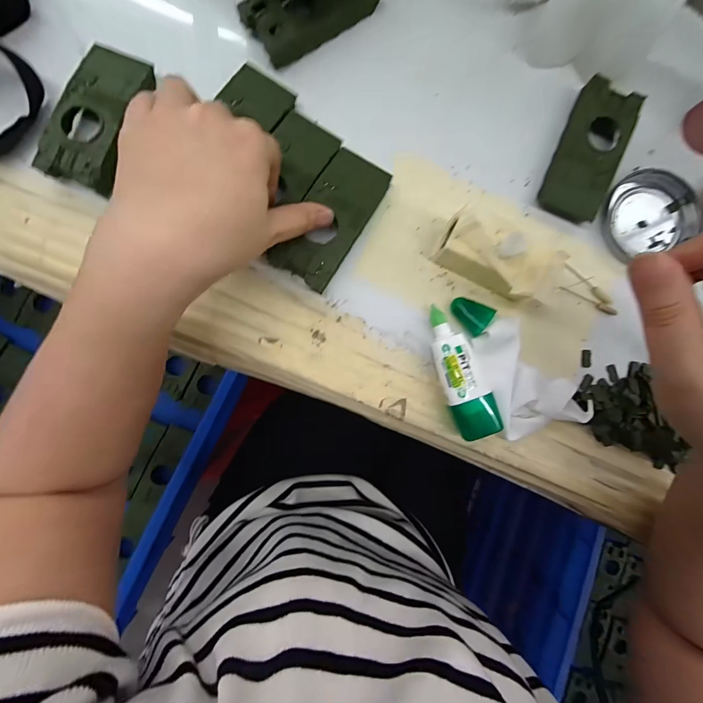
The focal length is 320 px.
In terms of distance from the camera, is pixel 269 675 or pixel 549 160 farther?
pixel 549 160

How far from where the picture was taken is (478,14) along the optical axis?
0.265m

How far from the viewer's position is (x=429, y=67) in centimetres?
26.3

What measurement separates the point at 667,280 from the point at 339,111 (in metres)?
0.249

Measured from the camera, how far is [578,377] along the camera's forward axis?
258 millimetres

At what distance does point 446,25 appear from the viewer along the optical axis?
0.862 feet

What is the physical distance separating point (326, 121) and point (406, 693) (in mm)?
374

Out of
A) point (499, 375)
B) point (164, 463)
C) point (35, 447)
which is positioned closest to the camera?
point (35, 447)

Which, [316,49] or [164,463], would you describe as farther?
[164,463]

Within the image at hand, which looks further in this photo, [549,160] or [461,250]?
[549,160]

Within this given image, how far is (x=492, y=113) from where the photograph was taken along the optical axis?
263mm

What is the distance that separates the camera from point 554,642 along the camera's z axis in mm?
519

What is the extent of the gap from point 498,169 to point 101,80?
305 millimetres

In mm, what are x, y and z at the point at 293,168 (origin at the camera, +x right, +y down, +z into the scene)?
(-43, -135, 238)

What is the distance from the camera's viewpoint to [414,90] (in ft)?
0.867

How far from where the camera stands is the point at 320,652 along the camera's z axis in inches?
6.64

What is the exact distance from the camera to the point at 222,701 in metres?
0.141

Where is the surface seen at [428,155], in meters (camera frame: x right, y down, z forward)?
(0.062, -0.158, 0.260)

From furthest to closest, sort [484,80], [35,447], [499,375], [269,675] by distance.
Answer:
[484,80] → [499,375] → [35,447] → [269,675]

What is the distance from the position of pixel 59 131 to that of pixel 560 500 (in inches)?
18.82

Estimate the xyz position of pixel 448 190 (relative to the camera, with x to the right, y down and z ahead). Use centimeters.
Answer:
(7.8, -12.9, 25.9)

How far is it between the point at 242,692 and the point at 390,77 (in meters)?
0.404

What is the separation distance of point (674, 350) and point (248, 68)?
32.0cm
